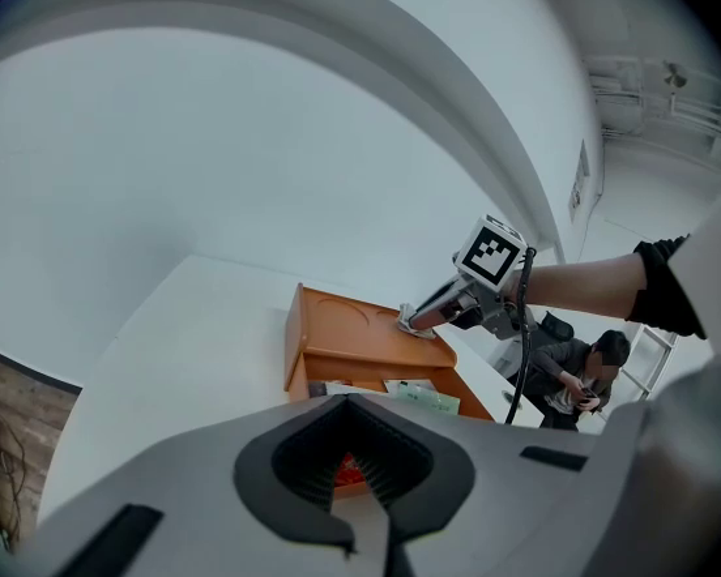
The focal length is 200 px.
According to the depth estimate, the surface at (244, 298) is thirty-four centimetres from the camera.
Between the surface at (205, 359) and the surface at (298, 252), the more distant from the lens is the surface at (298, 252).
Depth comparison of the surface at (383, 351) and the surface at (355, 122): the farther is the surface at (355, 122).
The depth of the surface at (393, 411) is eight centimetres.
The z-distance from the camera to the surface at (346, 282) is sixty-four centimetres.
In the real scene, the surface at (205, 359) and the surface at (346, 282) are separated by forty-nine centimetres, point to point.
